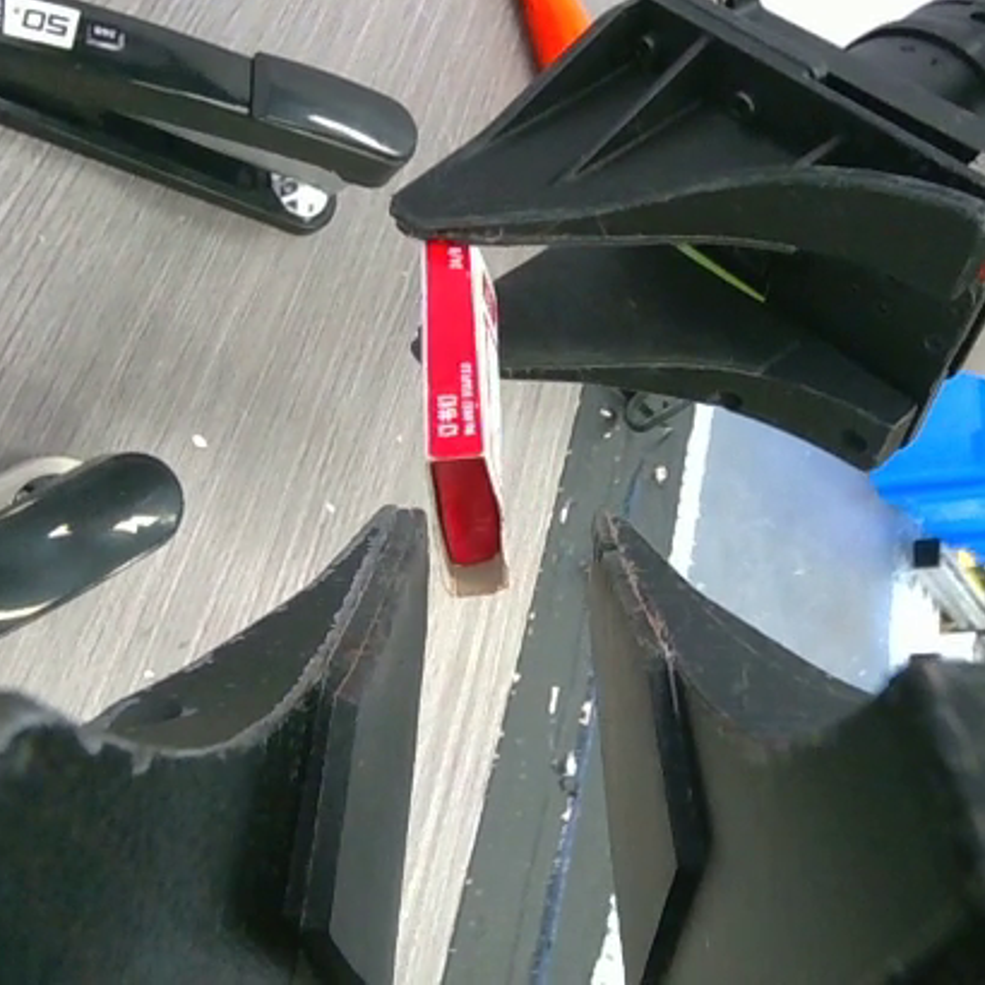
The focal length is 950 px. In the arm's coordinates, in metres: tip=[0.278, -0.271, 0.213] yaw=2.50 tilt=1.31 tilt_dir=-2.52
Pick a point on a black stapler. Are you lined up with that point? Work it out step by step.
Black stapler: pixel (260, 133)
Spot straight below the gripper: (452, 537)
Gap right in the image ≈ 0.040 m (measured parallel to the ground, though from here the point appears left of the landing spot)
Gap up in the image ≈ 0.156 m
Image right, in the arm's axes = (cos(yaw), sin(yaw)) = (cos(2.50), sin(2.50)) = (-0.801, 0.598)
Image up, in the arm's axes = (-sin(yaw), cos(yaw)) = (-0.598, -0.801)
Move = gap right × image right + gap up × image up = 0.040 × (-0.801, 0.598) + 0.156 × (-0.598, -0.801) = (-0.125, -0.101) m
Goal = tip + move = (0.278, -0.271) + (-0.125, -0.101) = (0.153, -0.372) m
Length of the move = √((-0.125)² + (-0.101)²) = 0.161 m
Lined up (within 0.02 m)? 0.161 ≥ 0.02, so no
